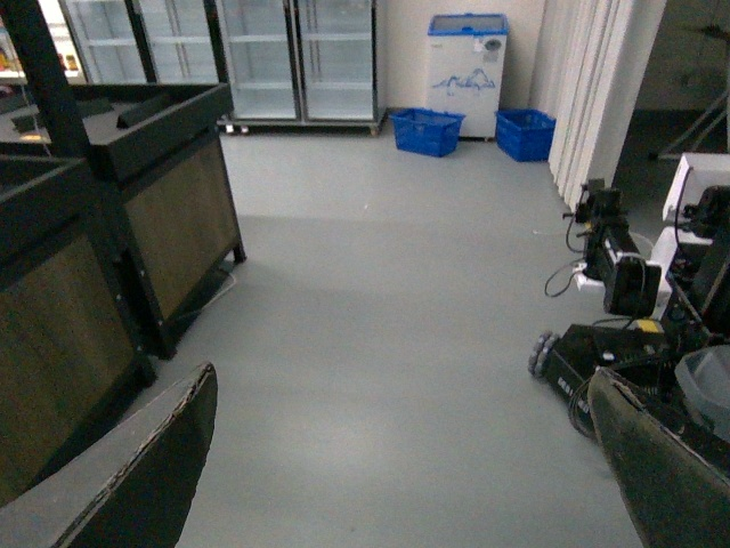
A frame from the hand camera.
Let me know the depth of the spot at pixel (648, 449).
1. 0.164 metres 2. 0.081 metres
2
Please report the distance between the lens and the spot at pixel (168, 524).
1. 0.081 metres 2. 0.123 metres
1
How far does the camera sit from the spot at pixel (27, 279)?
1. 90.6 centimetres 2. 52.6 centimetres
1
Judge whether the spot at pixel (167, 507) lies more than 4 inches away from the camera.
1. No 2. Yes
1
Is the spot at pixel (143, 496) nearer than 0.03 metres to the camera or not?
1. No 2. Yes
1
